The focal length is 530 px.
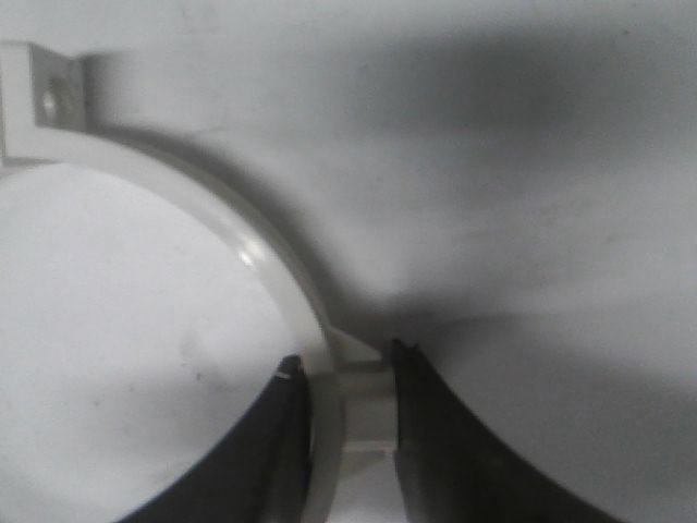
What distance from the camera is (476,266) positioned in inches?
4.85

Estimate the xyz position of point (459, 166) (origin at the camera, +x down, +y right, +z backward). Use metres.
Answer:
(-0.018, 0.025, -0.119)

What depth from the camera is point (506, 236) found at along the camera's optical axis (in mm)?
121

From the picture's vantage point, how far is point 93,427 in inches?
5.39

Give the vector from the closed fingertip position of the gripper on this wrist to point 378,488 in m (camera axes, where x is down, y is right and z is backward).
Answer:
(0.028, 0.005, -0.018)

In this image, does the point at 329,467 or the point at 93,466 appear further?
the point at 93,466

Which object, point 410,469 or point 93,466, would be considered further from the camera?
point 93,466

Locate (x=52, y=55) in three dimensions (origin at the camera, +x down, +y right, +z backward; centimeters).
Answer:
(-3.9, -5.9, -10.9)

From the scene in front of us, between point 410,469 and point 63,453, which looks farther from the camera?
point 63,453

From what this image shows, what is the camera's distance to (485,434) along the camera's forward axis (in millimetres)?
81

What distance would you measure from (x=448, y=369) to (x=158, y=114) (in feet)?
0.293

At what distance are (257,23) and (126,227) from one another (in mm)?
55

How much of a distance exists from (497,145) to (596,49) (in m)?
0.027

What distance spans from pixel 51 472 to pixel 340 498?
2.95 inches

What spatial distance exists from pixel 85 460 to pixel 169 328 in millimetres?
43

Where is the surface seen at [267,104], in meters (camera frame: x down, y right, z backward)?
(-0.032, -0.017, -0.120)

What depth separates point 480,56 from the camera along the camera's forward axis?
0.377ft

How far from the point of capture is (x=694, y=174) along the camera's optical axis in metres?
0.116

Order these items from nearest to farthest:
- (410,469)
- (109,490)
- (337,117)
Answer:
(410,469) < (337,117) < (109,490)

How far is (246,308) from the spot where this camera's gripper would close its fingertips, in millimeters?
34

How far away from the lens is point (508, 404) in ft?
0.422

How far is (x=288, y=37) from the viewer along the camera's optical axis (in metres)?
0.117

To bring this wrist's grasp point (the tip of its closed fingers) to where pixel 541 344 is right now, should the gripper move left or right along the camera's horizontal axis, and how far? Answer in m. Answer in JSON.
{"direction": "right", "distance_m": 0.043}

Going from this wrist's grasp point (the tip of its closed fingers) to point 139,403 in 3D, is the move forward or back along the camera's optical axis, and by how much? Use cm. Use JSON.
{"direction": "forward", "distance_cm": 1.8}

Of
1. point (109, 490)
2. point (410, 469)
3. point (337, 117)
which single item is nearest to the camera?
point (410, 469)

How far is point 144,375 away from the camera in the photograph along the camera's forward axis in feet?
0.438

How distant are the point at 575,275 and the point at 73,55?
12.3 cm
